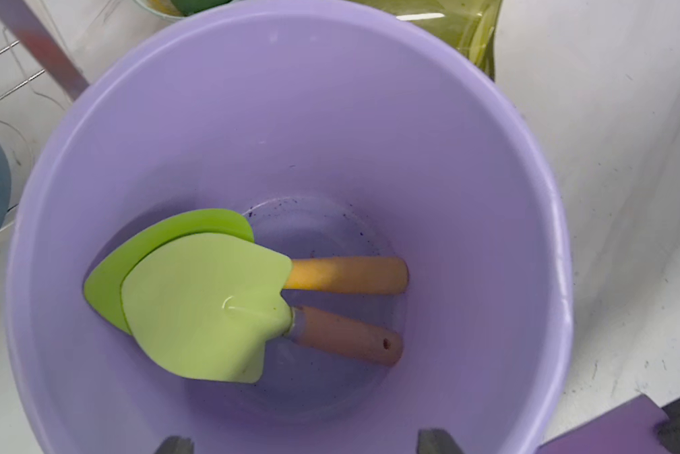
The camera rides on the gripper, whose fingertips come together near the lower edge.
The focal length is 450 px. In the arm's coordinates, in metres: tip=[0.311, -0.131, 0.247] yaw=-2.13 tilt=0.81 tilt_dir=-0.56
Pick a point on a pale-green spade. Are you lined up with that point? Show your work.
Pale-green spade: at (209, 309)
Going straight down, the gripper lands at: (289, 395)
Gap right in the image ~ -0.041 m
Gap up in the image ~ 0.043 m
Image right, in the arm's axes = (cos(yaw), sin(yaw)) = (cos(-2.13), sin(-2.13)) = (-0.531, -0.848)
Image up, in the arm's axes = (-sin(yaw), cos(yaw)) = (0.848, -0.531)
Move = gap right * image right + gap up * image up = -0.041 * (-0.531, -0.848) + 0.043 * (0.848, -0.531) = (0.058, 0.012) m
Goal = tip + move = (0.311, -0.131) + (0.058, 0.012) = (0.369, -0.119) m
Length of the move = sqrt(0.058**2 + 0.012**2) = 0.059 m
Lined up (within 0.02 m)? 0.059 >= 0.02, so no
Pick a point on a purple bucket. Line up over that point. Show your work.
Purple bucket: at (320, 102)
Going straight down, the gripper lands at: (289, 395)
Gap right in the image ~ 0.018 m
Gap up in the image ~ 0.140 m
Image right, in the arm's axes = (cos(yaw), sin(yaw)) = (cos(-2.13), sin(-2.13)) = (-0.531, -0.848)
Image up, in the arm's axes = (-sin(yaw), cos(yaw)) = (0.848, -0.531)
Move = gap right * image right + gap up * image up = 0.018 * (-0.531, -0.848) + 0.140 * (0.848, -0.531) = (0.109, -0.090) m
Goal = tip + move = (0.311, -0.131) + (0.109, -0.090) = (0.420, -0.221) m
Length of the move = sqrt(0.109**2 + (-0.090)**2) = 0.141 m
Lined up before moving (within 0.02 m)? 0.141 >= 0.02, so no
